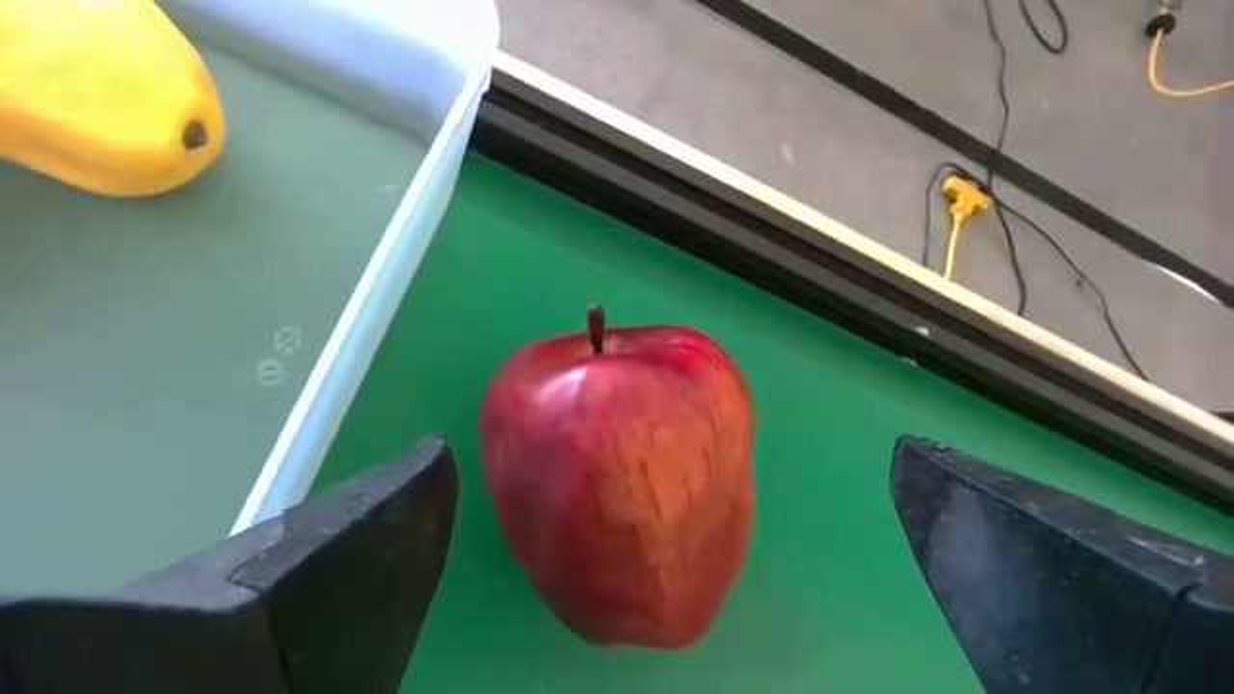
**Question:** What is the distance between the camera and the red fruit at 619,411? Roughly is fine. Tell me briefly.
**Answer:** About 128 millimetres.

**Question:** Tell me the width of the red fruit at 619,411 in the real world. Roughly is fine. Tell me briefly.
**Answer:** I'd estimate 62 millimetres.

